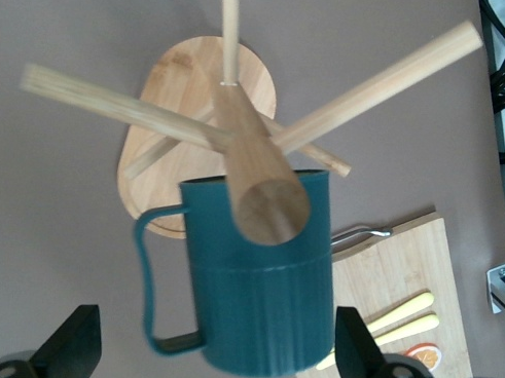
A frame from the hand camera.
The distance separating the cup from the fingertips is 2.4 centimeters.
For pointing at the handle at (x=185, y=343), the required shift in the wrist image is down.
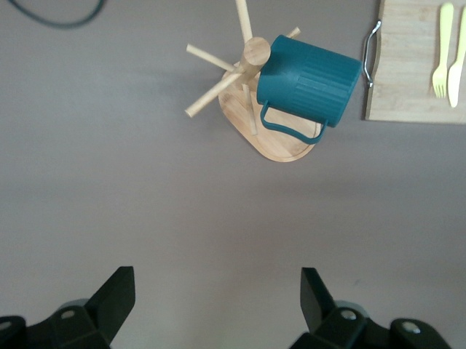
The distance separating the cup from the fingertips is 22.0 centimeters.
